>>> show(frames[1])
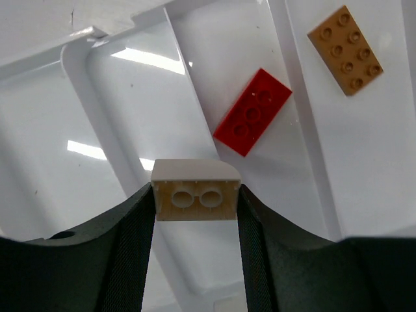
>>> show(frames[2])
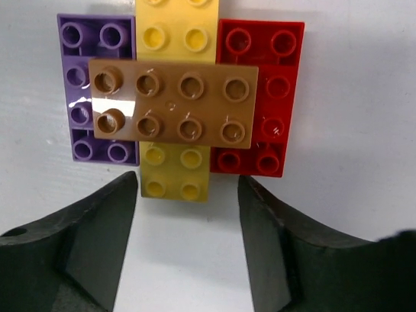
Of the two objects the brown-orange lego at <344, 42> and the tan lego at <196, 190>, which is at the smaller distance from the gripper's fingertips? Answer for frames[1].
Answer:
the tan lego
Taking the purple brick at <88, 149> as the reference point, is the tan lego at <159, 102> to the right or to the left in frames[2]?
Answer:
right
